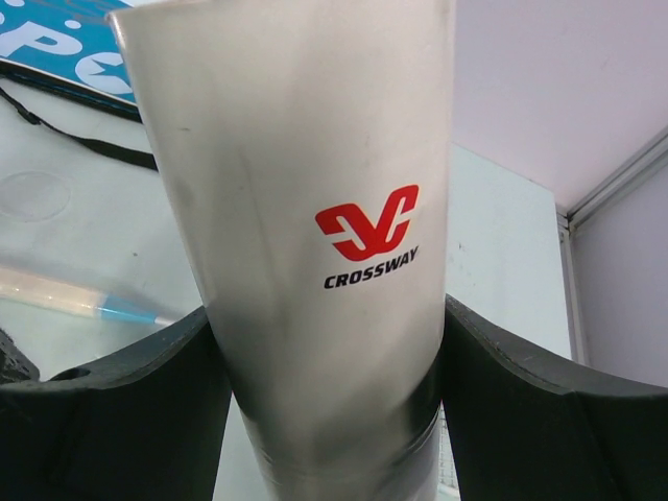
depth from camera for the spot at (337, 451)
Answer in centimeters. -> I'd estimate 10.4 centimeters.
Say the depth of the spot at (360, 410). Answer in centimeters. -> 9.7 centimeters or so.
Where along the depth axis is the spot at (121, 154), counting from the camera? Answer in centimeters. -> Maybe 46.7 centimeters.
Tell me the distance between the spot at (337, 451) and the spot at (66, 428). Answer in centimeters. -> 6.7 centimeters or so.
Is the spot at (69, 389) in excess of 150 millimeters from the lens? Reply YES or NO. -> NO
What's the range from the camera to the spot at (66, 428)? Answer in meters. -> It's roughly 0.054 meters from the lens.
